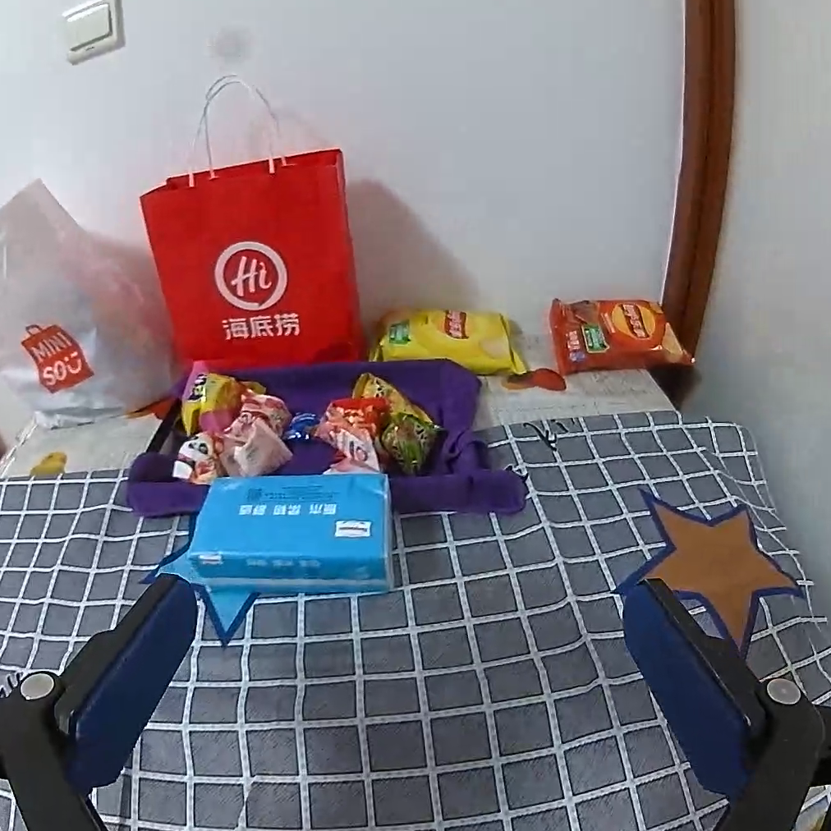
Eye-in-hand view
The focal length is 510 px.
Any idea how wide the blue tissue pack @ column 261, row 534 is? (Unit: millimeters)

Roughly 93 millimeters

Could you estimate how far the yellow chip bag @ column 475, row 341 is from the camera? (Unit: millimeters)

Roughly 618 millimeters

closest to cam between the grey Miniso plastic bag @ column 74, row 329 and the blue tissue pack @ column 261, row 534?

The blue tissue pack

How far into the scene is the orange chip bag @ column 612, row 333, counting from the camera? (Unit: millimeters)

Roughly 625 millimeters

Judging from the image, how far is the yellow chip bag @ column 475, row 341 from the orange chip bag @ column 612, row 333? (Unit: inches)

Roughly 7.4 inches

